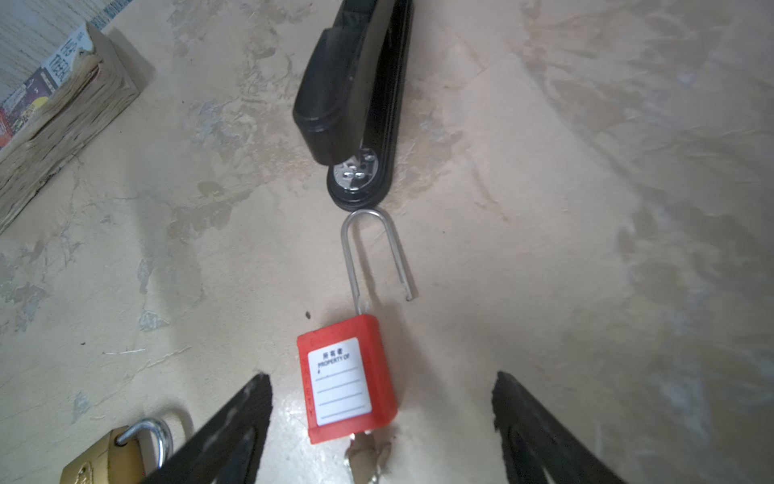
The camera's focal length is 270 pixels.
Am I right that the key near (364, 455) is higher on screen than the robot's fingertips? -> no
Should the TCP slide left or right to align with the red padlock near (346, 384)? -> left
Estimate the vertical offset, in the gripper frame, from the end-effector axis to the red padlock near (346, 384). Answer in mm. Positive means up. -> -24
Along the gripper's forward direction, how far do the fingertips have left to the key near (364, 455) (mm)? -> 7
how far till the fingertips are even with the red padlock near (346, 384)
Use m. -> 0.022
